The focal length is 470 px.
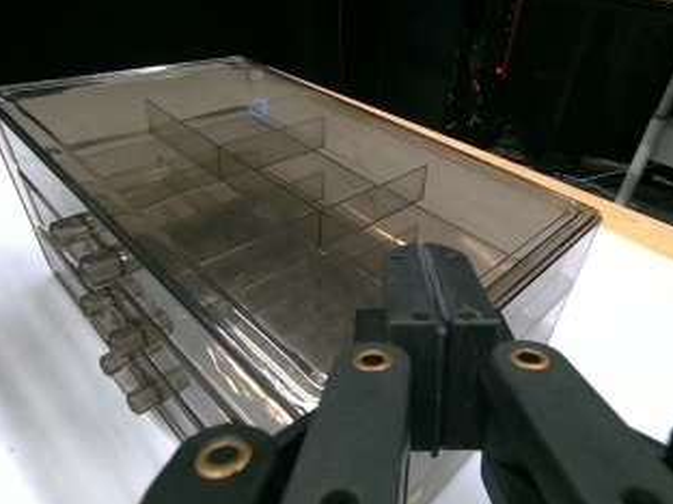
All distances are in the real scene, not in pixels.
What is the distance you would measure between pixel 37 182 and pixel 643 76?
6.564ft

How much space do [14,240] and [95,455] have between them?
17.5 cm

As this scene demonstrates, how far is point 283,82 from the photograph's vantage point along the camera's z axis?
273 millimetres

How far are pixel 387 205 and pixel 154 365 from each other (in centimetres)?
12.9

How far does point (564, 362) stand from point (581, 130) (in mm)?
2085

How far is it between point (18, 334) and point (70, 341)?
2.6cm

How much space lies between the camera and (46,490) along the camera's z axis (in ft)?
0.605

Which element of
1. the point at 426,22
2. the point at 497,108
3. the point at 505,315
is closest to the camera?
the point at 505,315

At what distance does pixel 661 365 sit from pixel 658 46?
182.7 cm

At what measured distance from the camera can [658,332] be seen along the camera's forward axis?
0.827ft

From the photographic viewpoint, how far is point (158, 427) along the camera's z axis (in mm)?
204

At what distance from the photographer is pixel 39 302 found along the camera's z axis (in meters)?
0.263

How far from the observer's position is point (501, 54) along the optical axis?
1.817 m

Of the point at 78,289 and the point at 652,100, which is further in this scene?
the point at 652,100

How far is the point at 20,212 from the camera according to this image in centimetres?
33.1

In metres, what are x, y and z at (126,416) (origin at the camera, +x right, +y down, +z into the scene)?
(-0.089, 0.070, 0.208)

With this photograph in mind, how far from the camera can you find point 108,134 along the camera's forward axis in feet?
0.850

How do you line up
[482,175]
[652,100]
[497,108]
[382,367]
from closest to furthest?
[382,367], [482,175], [652,100], [497,108]

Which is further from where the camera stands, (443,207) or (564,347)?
(564,347)

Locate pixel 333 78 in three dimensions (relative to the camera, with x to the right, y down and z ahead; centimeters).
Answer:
(-0.7, -56.4, 152.7)

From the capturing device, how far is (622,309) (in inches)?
10.50

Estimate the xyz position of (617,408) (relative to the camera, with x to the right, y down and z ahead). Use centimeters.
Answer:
(13.5, 7.5, 21.2)

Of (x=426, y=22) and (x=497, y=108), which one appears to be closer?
(x=426, y=22)
